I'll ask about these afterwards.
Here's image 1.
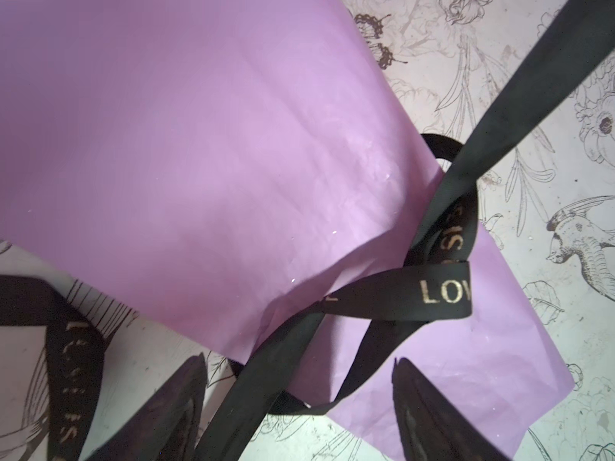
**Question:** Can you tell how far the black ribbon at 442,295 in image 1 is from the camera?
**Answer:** Roughly 118 mm.

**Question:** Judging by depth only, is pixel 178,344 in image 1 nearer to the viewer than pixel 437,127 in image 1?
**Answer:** Yes.

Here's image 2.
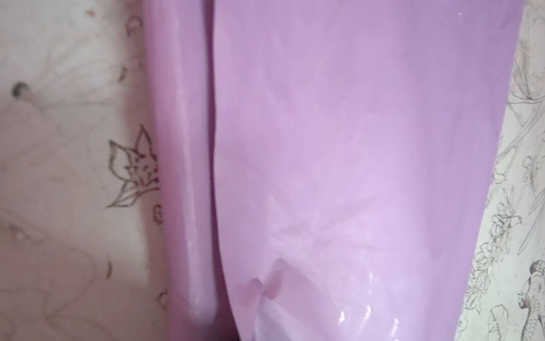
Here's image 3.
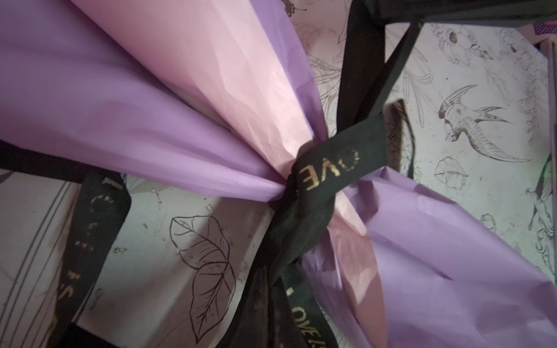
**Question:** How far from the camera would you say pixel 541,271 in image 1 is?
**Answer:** Roughly 232 mm.

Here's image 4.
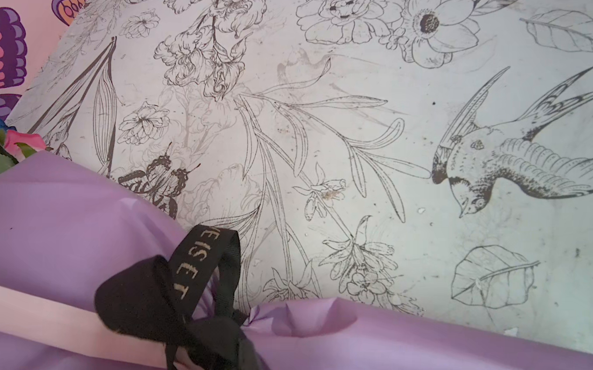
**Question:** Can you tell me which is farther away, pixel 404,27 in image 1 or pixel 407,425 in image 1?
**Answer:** Pixel 404,27 in image 1.

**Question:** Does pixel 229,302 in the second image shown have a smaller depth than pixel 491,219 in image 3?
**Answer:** Yes.

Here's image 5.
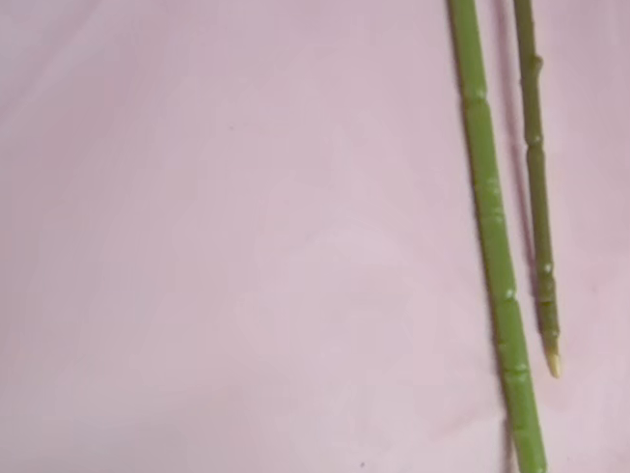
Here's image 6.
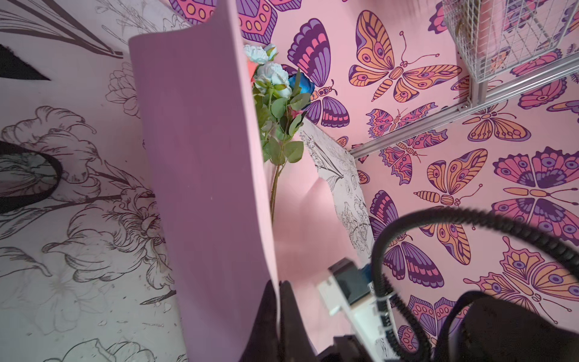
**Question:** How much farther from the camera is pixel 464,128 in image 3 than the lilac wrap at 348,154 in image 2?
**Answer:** 128 mm.

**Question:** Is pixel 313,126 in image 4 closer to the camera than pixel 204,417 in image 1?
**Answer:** No.

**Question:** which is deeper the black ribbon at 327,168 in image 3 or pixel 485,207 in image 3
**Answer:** Pixel 485,207 in image 3.

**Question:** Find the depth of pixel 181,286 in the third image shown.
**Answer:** Roughly 115 mm.

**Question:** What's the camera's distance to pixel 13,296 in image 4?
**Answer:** Roughly 117 mm.

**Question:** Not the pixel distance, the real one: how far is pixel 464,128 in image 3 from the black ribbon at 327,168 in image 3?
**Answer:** Roughly 258 mm.

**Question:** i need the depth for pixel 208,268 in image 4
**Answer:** Roughly 151 mm.

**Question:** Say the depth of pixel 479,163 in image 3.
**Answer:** Roughly 223 mm.

